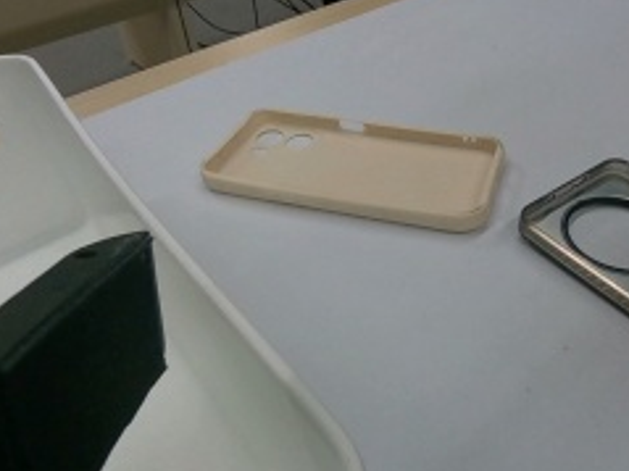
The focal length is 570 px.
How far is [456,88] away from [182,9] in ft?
4.833

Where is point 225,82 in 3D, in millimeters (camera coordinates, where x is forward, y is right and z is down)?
(454, -69, -120)

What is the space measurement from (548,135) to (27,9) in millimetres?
1527

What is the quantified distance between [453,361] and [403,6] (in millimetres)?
416

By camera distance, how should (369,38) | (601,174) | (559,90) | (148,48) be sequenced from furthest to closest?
(148,48)
(369,38)
(559,90)
(601,174)

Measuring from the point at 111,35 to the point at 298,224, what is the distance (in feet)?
7.868

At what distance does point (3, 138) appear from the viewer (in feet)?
0.948

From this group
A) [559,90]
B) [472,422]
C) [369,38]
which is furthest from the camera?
[369,38]

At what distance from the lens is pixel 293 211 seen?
315mm

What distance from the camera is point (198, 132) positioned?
0.396m

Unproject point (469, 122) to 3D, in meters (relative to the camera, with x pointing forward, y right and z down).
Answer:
(0.367, 0.103, -0.075)

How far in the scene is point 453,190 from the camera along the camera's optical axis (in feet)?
1.025

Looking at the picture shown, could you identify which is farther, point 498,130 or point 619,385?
point 498,130

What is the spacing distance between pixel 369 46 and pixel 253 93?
4.52 inches

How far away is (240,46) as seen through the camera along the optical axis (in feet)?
1.844

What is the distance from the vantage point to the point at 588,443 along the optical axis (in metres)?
0.194

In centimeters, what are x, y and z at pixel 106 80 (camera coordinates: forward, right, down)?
(212.5, -74.5, -56.3)

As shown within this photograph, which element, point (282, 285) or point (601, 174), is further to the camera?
point (601, 174)

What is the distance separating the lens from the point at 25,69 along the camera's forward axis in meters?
0.270

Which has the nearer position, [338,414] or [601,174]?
[338,414]

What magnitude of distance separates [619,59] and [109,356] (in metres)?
0.443

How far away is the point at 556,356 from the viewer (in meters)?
0.223

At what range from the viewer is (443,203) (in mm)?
304
